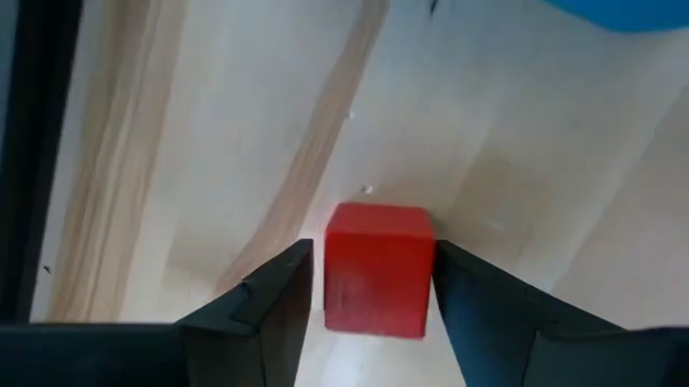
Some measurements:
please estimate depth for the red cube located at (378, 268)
roughly 9.2 cm
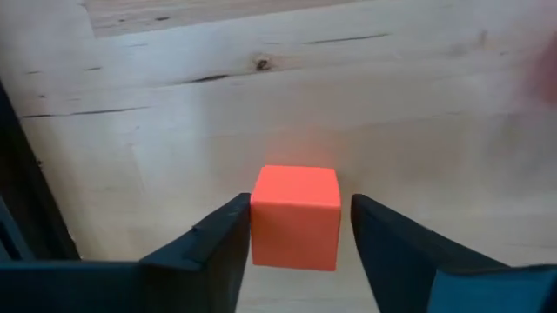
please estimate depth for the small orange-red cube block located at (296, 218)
roughly 9.3 cm
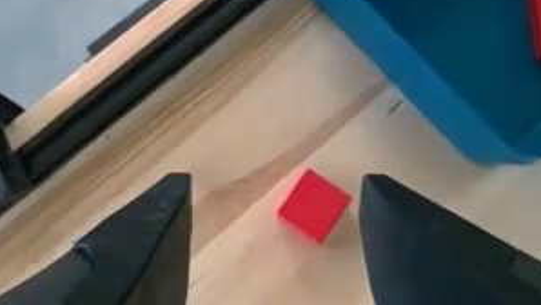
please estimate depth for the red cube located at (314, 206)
roughly 31.6 cm
